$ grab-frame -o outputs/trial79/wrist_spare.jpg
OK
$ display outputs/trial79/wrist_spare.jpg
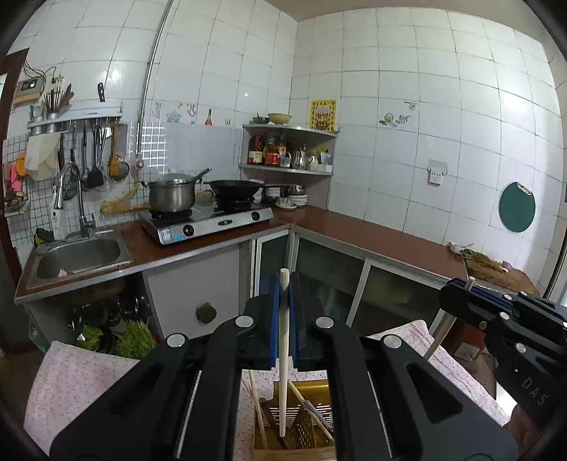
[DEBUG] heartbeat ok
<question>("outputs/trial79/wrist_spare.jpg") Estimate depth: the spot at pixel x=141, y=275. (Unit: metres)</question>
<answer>Approx. 0.74 m</answer>
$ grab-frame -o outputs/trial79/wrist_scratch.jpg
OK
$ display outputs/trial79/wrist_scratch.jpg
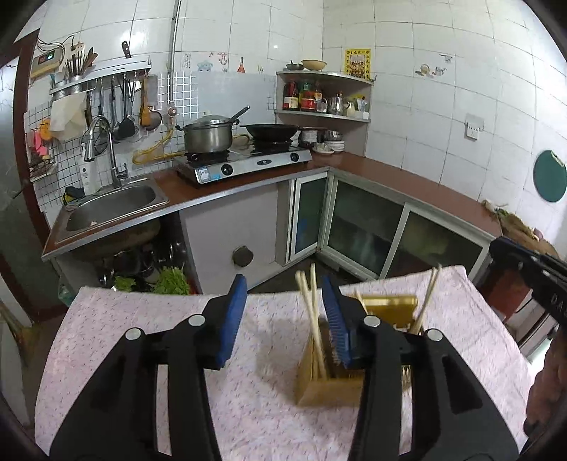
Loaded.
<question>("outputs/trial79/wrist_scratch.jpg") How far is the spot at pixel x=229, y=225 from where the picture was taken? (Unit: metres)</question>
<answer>Approx. 1.05 m</answer>
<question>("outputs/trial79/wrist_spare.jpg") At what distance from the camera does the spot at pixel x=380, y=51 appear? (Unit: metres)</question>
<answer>Approx. 1.21 m</answer>
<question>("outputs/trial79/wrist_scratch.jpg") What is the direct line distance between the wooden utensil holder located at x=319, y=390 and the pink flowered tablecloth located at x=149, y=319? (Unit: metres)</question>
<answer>Approx. 0.33 m</answer>
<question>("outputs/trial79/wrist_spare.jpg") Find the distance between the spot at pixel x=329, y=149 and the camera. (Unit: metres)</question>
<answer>Approx. 1.71 m</answer>
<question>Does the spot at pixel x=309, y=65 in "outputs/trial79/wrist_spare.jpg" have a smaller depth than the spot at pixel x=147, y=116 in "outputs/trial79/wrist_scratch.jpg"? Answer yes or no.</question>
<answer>No</answer>
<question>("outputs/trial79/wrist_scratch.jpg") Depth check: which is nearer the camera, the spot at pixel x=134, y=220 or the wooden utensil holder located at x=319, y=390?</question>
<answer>The wooden utensil holder located at x=319, y=390</answer>
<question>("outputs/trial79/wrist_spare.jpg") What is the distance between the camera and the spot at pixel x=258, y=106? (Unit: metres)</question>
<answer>Approx. 1.63 m</answer>
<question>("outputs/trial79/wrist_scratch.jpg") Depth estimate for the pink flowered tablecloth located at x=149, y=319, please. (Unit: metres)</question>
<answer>Approx. 0.33 m</answer>
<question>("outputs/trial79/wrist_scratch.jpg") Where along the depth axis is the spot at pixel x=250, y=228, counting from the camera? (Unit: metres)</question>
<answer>Approx. 1.16 m</answer>
